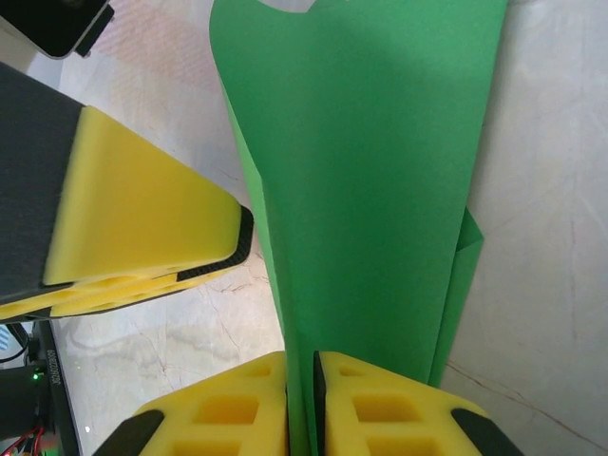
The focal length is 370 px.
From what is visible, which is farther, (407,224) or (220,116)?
(220,116)

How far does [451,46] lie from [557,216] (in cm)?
4.7

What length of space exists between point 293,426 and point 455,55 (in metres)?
0.09

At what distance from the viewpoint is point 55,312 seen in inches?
4.15

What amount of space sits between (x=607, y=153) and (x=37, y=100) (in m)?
0.11

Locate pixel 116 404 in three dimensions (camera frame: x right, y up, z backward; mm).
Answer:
(-121, -115, -244)

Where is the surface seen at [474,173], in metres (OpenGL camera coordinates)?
(0.040, 0.013, -0.085)

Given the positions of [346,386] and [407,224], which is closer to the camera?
[346,386]

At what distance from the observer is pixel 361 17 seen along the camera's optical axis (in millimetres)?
107

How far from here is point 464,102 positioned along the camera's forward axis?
86 mm

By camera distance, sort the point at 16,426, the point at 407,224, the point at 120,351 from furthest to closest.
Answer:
1. the point at 16,426
2. the point at 120,351
3. the point at 407,224

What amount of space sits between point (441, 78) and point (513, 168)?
1.13 inches

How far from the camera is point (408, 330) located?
0.09 meters

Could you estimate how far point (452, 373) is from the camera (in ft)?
0.28

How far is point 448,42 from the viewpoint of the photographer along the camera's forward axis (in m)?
0.09

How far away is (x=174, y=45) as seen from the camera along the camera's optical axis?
213 millimetres

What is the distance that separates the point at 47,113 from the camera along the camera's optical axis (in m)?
0.07

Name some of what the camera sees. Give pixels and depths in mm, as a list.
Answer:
- pale table [555, 286]: 72 mm
- folded green paper [371, 171]: 102 mm
